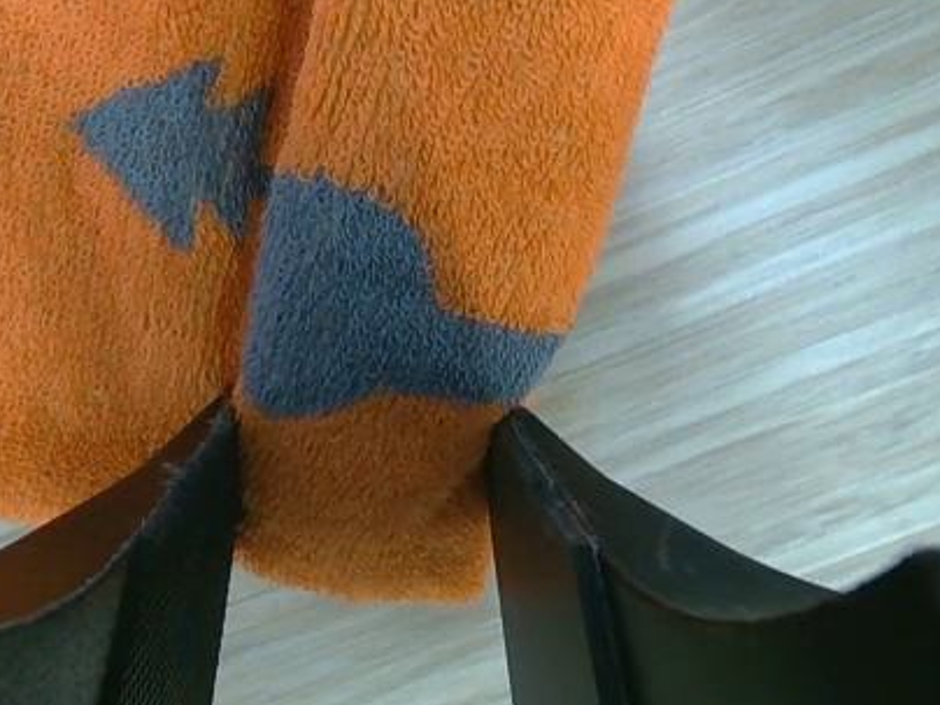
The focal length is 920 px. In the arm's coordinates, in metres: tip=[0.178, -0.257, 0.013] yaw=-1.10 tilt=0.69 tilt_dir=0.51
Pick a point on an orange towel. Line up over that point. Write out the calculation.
Orange towel: at (98, 91)
Where the gripper would land: (372, 428)
Error right in the picture ≈ -0.040 m
Error up in the picture ≈ 0.053 m
Picture right, in the arm's axes = (cos(yaw), sin(yaw)) = (cos(-1.10), sin(-1.10)) = (0.454, -0.891)
Picture up, in the arm's axes = (-sin(yaw), cos(yaw)) = (0.891, 0.454)
Move = error right × picture right + error up × picture up = -0.040 × (0.454, -0.891) + 0.053 × (0.891, 0.454) = (0.029, 0.060) m
New position = tip + move = (0.178, -0.257) + (0.029, 0.060) = (0.207, -0.197) m
Length of the move = √(0.029² + 0.060²) = 0.067 m
Lined up before moving (within 0.02 m)? 0.067 ≥ 0.02, so no
